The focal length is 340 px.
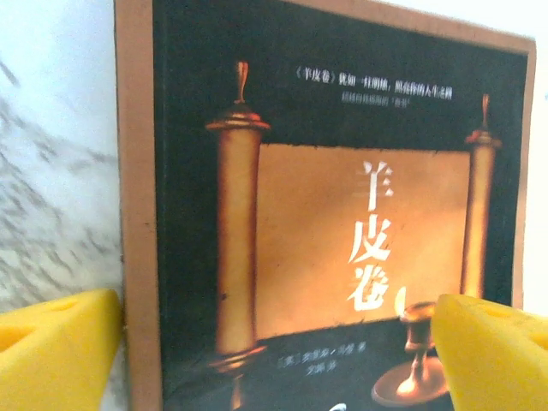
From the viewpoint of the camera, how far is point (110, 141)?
8.8cm

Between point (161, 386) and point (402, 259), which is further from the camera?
point (402, 259)

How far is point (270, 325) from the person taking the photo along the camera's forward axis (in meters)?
0.105

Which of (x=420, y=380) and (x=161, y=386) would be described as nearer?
(x=161, y=386)

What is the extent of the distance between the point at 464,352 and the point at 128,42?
112mm

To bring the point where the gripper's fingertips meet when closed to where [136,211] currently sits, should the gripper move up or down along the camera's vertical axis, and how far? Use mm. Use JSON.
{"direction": "up", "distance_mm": 28}

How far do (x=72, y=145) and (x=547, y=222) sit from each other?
0.751 ft

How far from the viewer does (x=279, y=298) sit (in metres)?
0.105

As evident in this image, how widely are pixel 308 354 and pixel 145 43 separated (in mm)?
105

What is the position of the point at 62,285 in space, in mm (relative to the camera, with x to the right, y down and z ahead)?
(-55, 22, 88)

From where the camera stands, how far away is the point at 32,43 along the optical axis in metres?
0.079

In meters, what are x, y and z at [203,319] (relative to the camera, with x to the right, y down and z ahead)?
(-0.020, 0.034, 0.097)

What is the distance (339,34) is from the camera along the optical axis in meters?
0.106

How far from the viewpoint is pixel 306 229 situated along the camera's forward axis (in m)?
0.107

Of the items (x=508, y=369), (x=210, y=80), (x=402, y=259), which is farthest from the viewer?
(x=402, y=259)

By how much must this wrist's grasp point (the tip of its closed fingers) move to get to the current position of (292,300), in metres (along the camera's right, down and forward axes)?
(0.005, 0.001, 0.012)

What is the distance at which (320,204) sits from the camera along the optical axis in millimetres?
108

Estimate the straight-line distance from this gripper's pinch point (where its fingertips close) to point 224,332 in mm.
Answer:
18

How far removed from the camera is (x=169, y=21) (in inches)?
3.43

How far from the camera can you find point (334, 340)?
11.5 cm

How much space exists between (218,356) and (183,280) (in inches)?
1.04

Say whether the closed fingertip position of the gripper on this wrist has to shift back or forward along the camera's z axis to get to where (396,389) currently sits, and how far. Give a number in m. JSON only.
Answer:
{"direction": "forward", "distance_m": 0.033}

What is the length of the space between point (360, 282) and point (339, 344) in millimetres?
23

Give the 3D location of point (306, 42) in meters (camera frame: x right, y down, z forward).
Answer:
(0.010, -0.049, 0.102)

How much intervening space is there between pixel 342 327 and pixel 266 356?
1.12 inches

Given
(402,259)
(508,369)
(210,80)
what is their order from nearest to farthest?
(508,369), (210,80), (402,259)

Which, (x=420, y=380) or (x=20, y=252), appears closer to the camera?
(x=20, y=252)
